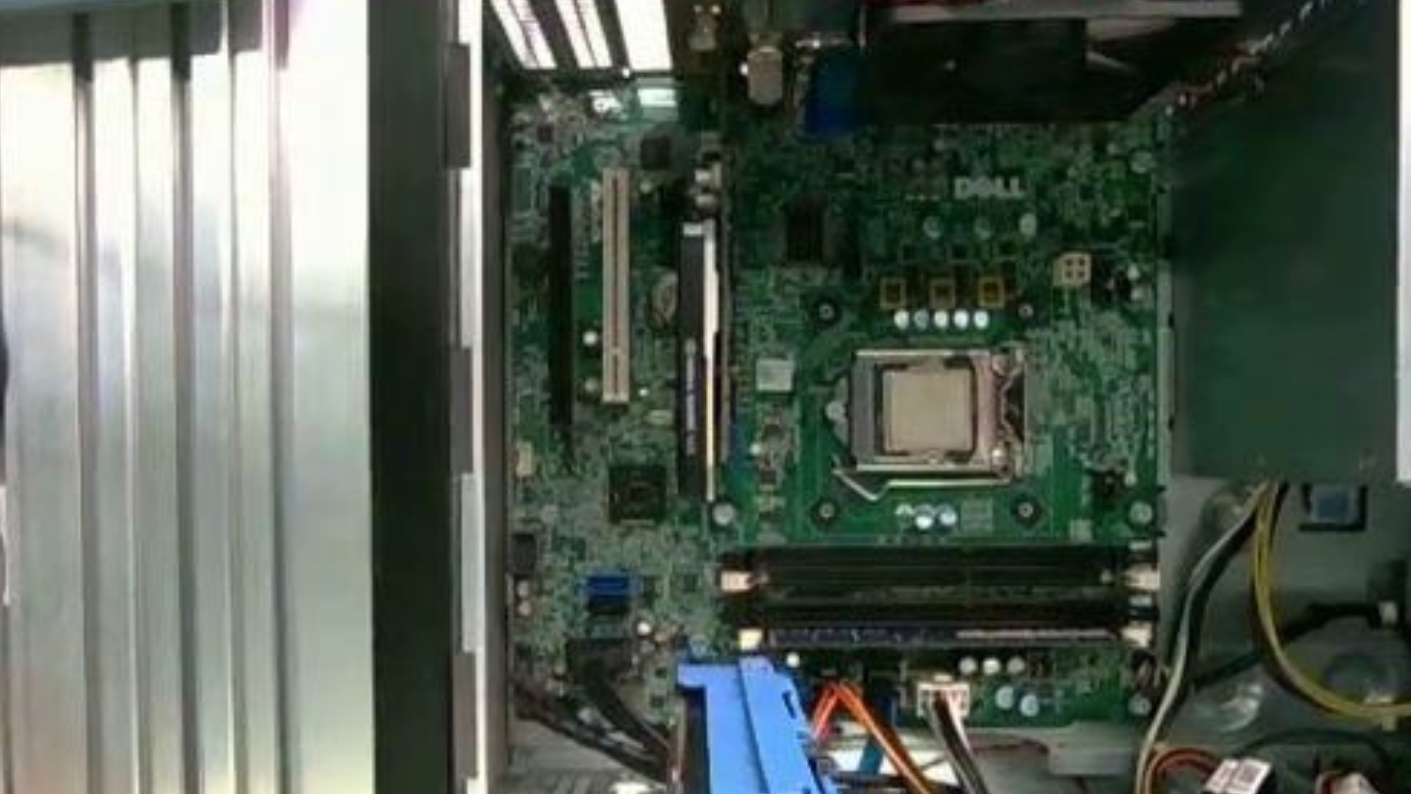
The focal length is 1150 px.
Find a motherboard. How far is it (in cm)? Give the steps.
Pixel: (835, 371)
Opposite edges: (510, 393), (1158, 418)
Size in the image = sqrt((1158 - 510)^2 + (418 - 393)^2) = 648 px
Real size ≈ 24.4 cm
Distance from the camera = focal length * real size / size in the image = 1150 * 24.4 / 648 = 43.3 cm
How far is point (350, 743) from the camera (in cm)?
45.7
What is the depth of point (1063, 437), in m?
0.428
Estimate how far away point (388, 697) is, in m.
0.280
